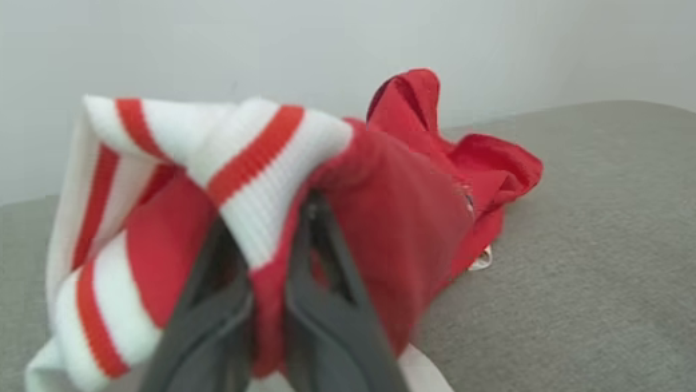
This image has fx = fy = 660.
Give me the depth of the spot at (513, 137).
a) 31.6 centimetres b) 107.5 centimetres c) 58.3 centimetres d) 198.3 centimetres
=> c
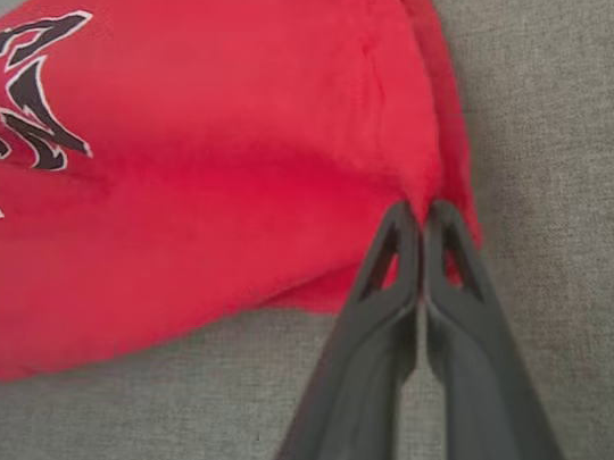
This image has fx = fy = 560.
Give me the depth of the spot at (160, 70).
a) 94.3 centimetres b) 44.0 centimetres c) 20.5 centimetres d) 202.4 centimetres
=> c
